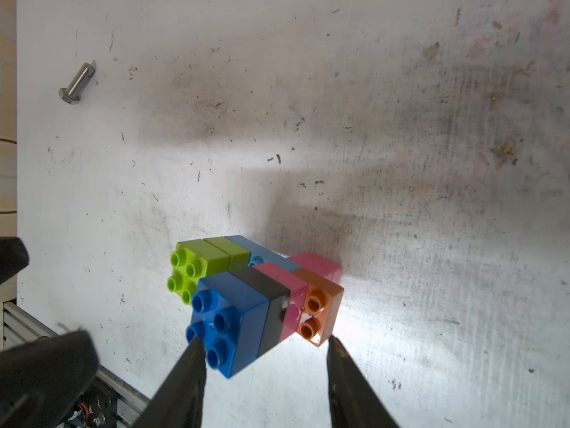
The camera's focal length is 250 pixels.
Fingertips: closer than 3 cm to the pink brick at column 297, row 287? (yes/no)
no
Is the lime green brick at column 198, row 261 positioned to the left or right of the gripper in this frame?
left
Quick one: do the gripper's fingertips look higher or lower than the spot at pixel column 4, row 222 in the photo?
lower
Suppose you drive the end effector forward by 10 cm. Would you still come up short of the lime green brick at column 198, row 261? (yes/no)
no
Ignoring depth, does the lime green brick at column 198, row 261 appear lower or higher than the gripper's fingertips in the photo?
higher
